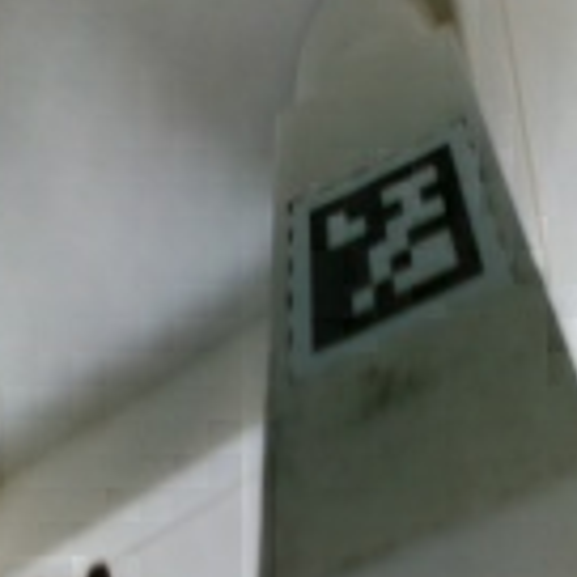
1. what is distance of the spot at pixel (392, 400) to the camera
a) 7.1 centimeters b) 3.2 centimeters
a
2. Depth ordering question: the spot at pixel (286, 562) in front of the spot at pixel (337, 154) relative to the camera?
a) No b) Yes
b
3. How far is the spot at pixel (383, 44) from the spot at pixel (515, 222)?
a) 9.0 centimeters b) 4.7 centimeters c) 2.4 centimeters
b
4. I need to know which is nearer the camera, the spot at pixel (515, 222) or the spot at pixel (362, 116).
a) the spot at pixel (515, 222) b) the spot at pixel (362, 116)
a
